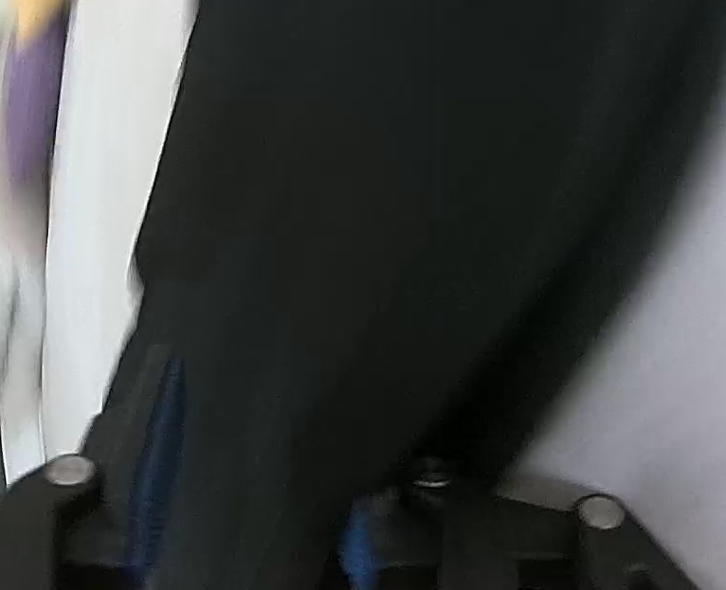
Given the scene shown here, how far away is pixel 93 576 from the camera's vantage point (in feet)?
0.210

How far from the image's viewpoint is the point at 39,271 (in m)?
1.105

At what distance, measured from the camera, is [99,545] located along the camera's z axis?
6.7cm

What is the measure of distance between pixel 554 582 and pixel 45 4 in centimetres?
100.6

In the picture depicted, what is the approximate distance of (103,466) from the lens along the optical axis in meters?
0.081

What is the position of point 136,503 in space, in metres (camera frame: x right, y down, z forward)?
(-0.030, 0.031, 0.075)

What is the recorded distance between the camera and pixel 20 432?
1.469 metres

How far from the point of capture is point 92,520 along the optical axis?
0.235ft

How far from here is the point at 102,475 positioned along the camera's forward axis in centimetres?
7.9

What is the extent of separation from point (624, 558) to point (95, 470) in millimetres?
77

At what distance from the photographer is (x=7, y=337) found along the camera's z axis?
1.189 metres

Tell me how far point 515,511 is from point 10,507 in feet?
0.239

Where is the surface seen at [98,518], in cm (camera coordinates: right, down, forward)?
(-3.5, 3.3, 7.2)

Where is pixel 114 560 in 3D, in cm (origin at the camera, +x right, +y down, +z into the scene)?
(-2.9, 3.5, 6.4)

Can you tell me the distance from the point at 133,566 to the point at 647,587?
69mm

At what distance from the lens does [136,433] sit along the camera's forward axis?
9.0 centimetres
